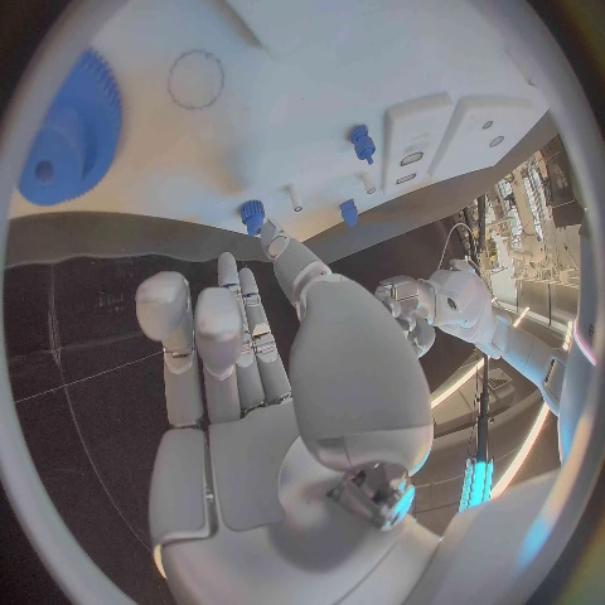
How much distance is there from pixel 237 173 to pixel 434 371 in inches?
60.07

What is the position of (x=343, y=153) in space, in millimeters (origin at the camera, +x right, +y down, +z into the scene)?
(38, -97, 114)

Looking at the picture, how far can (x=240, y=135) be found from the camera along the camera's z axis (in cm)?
7.6

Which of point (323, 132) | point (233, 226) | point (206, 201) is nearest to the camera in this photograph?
point (323, 132)

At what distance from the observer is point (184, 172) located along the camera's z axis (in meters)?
0.081

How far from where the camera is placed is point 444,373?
3.379 ft

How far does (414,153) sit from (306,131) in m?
0.104

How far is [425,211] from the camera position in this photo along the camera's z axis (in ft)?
1.040

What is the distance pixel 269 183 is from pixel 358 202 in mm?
143

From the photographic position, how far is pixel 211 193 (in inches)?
4.37

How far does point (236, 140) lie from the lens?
78 millimetres

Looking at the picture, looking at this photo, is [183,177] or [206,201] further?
[206,201]

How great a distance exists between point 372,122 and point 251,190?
103 millimetres

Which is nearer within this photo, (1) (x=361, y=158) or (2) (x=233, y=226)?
(1) (x=361, y=158)

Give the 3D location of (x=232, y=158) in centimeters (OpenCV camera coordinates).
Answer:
(-4.0, -7.4, 8.9)

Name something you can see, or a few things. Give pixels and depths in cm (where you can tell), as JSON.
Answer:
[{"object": "blue gear", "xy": [74, 126]}, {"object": "small blue peg", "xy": [252, 214], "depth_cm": 14.0}]

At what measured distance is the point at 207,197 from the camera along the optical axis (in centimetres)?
11.3

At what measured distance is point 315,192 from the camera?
16.4 centimetres
